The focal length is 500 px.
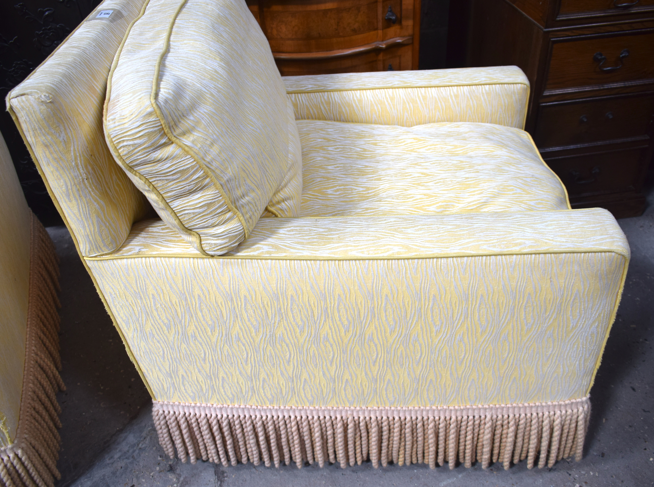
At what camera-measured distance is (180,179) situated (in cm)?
67

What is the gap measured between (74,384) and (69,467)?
0.24 metres

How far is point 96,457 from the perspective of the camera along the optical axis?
3.58ft

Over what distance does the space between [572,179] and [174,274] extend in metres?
1.33

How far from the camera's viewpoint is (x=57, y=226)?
5.83ft

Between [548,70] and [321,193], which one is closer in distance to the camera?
[321,193]

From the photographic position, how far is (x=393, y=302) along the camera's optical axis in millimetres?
774

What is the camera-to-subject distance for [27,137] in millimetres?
636

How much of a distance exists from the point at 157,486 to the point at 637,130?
62.9 inches

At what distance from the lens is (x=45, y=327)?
4.06 ft

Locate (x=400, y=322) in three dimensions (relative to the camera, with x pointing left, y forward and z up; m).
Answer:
(-0.12, 0.80, -0.13)

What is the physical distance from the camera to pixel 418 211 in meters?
1.01

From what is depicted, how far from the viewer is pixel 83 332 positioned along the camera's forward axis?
1393mm

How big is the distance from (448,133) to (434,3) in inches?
41.3

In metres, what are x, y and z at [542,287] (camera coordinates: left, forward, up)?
(-0.32, 0.75, -0.07)

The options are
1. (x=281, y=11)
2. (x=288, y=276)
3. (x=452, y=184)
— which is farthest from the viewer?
(x=281, y=11)

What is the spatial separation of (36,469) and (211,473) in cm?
33

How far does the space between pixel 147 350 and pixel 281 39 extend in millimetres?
1078

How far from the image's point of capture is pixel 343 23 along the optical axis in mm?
1532

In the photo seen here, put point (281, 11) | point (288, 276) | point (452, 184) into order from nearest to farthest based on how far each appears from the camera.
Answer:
1. point (288, 276)
2. point (452, 184)
3. point (281, 11)

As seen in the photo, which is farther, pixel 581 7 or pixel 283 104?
pixel 581 7

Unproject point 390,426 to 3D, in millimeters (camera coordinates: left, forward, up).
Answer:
(-121, 952, -347)

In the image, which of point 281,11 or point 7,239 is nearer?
point 7,239
